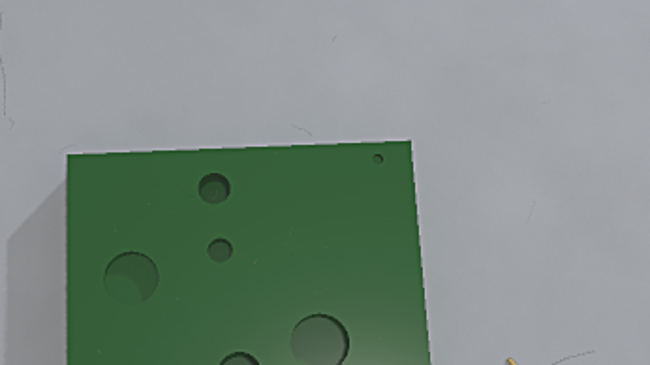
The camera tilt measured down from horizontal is 71°.
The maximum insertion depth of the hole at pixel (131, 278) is 5 millimetres.
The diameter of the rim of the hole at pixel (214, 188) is 15 millimetres.
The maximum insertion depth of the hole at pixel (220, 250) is 7 millimetres.
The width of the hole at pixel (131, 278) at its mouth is 25 millimetres.
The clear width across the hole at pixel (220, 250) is 11 millimetres.
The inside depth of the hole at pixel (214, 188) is 13 millimetres.
